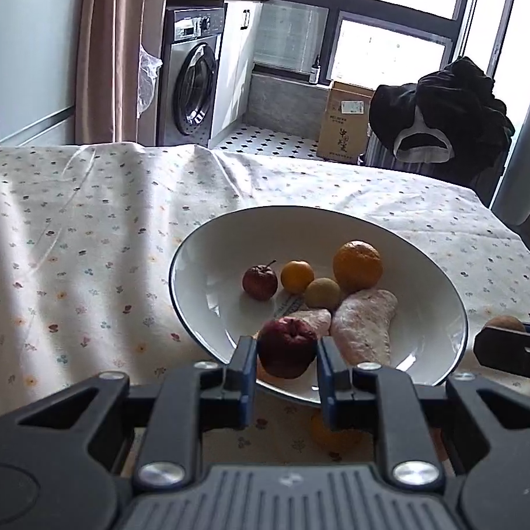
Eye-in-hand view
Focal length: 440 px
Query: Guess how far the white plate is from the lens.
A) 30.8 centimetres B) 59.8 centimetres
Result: A) 30.8 centimetres
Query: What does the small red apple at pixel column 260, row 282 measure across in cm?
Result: 2.6 centimetres
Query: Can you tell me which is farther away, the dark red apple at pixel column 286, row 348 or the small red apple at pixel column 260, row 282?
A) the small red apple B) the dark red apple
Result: A) the small red apple
